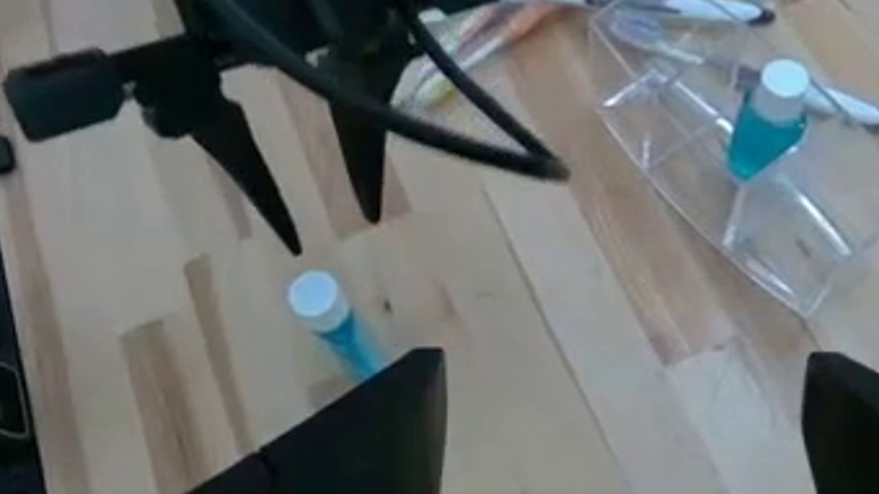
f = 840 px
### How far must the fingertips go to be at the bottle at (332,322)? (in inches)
About 11.5 in.

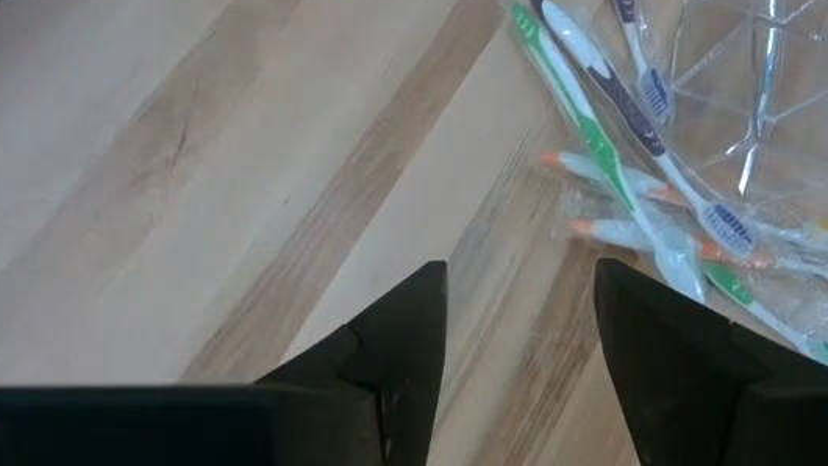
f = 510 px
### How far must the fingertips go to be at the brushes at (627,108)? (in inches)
About 7.5 in.

